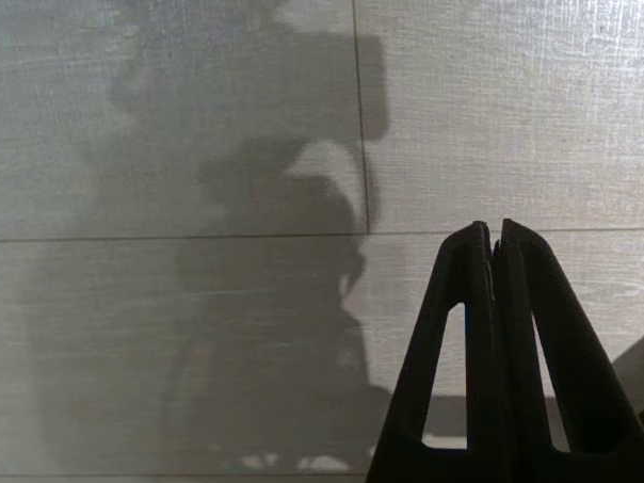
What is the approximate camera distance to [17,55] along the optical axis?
0.450 metres

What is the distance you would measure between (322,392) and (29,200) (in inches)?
9.12

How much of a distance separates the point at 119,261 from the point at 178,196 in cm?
6.6

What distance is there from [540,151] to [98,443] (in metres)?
0.394

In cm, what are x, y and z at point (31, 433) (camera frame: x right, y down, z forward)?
(-21.8, 14.7, 56.3)

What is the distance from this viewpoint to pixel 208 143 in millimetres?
448

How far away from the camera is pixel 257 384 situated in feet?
1.669

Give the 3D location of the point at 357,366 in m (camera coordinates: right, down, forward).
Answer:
(0.026, 0.088, 0.489)

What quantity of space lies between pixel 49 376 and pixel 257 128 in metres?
0.251

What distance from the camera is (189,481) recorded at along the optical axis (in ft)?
1.823

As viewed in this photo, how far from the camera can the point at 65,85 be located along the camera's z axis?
0.451 meters

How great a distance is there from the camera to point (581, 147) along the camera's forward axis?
407mm

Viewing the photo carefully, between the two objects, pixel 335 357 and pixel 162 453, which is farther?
pixel 162 453

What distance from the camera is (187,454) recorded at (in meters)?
0.545

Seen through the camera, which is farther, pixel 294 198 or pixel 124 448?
pixel 124 448

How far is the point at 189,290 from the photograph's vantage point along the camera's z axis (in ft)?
1.604

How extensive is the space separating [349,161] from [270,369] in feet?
0.539

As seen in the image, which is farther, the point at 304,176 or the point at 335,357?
the point at 335,357

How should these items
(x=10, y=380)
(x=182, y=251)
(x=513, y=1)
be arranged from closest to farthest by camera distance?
1. (x=513, y=1)
2. (x=182, y=251)
3. (x=10, y=380)

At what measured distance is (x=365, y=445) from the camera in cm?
51.3

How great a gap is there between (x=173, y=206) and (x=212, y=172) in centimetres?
3.7

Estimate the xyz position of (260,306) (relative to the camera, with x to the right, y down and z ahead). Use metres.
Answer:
(-0.040, 0.044, 0.484)

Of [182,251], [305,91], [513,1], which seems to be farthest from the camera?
[182,251]
